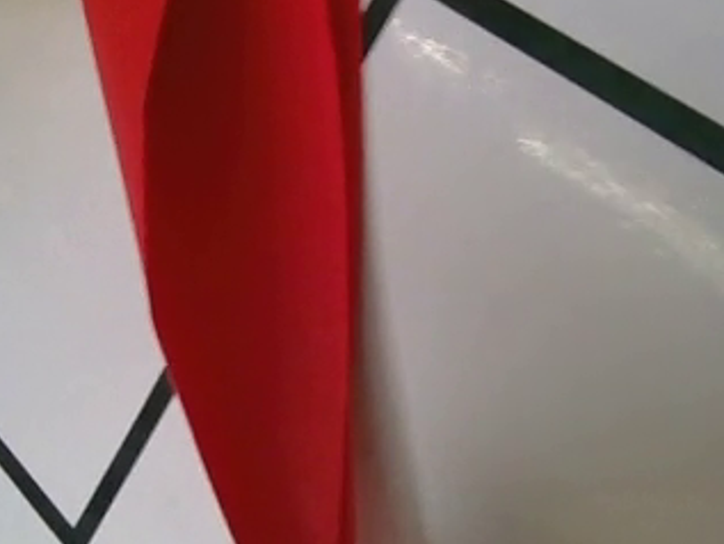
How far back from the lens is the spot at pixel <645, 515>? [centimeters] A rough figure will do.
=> 10 centimeters
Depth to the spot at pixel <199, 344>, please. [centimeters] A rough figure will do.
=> 12 centimeters
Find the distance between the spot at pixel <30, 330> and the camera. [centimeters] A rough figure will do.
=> 15 centimeters
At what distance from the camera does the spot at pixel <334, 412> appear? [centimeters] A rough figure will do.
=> 11 centimeters
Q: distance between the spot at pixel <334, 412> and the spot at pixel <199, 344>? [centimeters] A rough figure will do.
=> 2 centimeters
